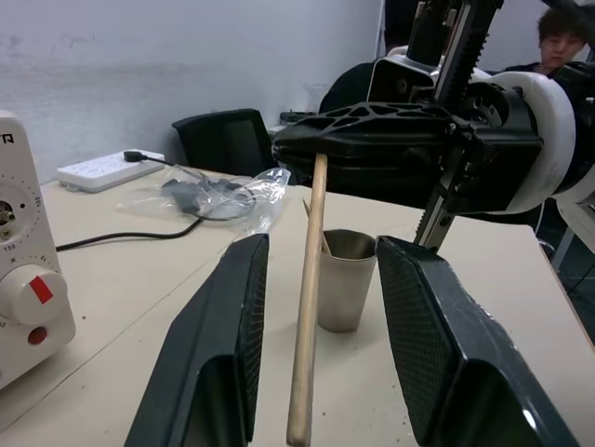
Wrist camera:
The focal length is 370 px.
**Question:** I'd like the distance from the camera to the wooden skewer @ 307,308. In millimeters, please.
**Answer:** 94 millimeters

**Question:** For the cup @ 345,280 and the surface at 145,86, which is farther from the camera?
**Answer:** the surface at 145,86

**Question:** If you measured straight from the wooden skewer @ 307,308 to the cup @ 345,280 with a ruler, what would you get (millimeters)?
**Answer:** 225 millimeters

**Question:** Tell me the distance from the viewpoint to the surface at 439,224. In millimeters, please.
**Answer:** 163 millimeters

**Question:** Depth reading at the surface at 118,345 (millimeters)?
**Answer:** 305 millimeters

